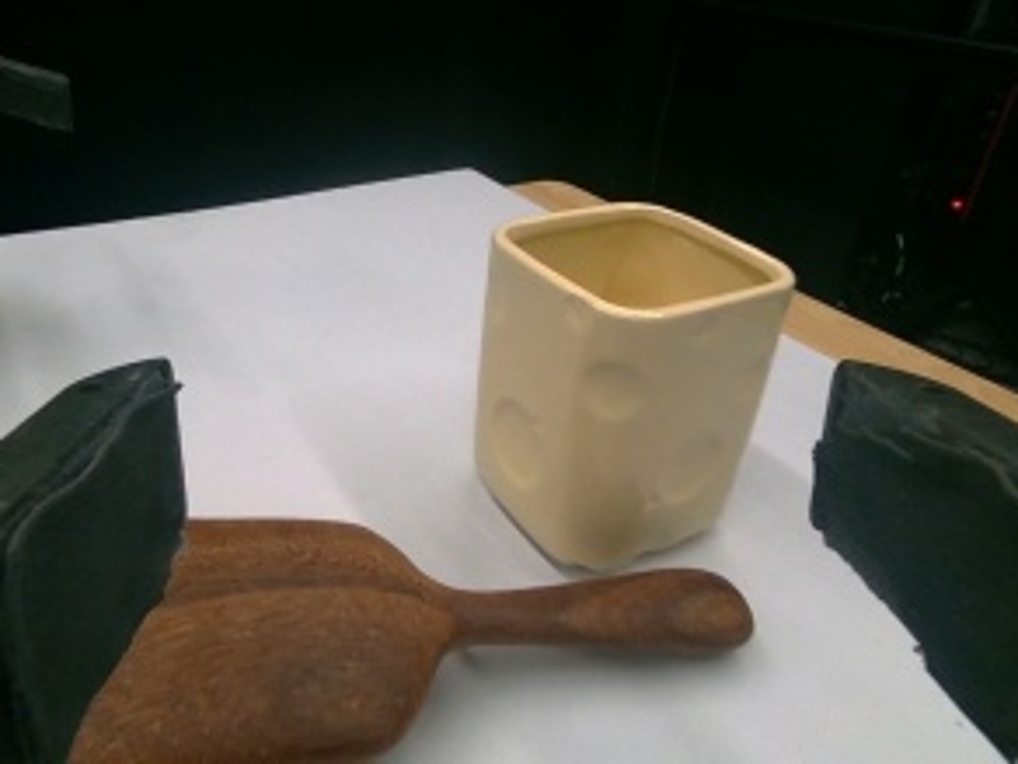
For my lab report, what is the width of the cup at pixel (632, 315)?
Close to 98 millimeters.
